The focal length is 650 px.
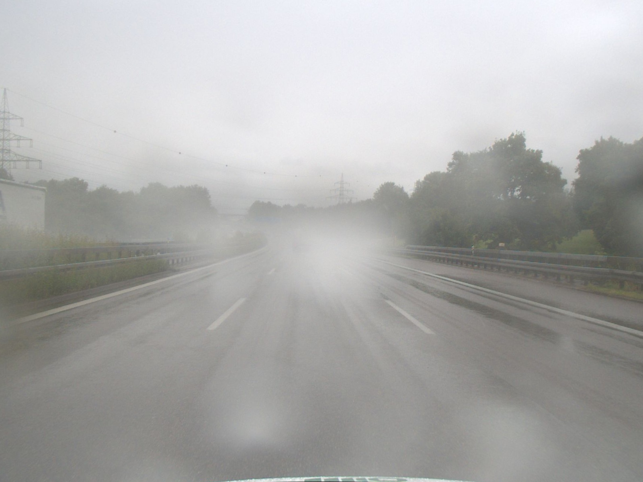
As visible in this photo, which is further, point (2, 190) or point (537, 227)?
point (537, 227)

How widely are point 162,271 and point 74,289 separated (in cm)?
1058

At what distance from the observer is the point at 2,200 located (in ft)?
106

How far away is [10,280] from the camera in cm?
1415

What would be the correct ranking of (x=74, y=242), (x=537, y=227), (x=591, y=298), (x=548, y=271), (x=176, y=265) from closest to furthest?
(x=591, y=298)
(x=74, y=242)
(x=548, y=271)
(x=176, y=265)
(x=537, y=227)

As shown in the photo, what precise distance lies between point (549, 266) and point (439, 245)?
35.9 metres

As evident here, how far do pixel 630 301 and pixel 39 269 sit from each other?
1559 centimetres

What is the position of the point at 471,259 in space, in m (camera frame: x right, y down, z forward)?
(8.87, 1.05, 38.28)

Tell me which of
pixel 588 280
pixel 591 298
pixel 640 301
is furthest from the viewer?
pixel 588 280

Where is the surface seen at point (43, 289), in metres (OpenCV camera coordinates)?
(-6.60, 1.10, 15.41)

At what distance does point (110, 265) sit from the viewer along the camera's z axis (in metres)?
21.5

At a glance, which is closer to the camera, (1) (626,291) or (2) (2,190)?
(1) (626,291)

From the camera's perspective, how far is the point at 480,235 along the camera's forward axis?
51651 mm

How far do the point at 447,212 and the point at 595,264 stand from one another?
38.6 metres

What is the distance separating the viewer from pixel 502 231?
5073 centimetres

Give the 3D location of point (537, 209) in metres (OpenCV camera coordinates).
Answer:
(17.50, -2.46, 52.53)

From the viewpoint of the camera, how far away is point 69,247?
19.9 metres

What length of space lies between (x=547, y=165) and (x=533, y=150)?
5.29 ft

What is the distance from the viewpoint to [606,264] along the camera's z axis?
23840 millimetres

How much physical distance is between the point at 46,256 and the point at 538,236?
43417 mm

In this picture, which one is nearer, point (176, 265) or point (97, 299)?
point (97, 299)

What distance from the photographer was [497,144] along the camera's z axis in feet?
179

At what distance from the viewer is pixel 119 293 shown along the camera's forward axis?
716 inches
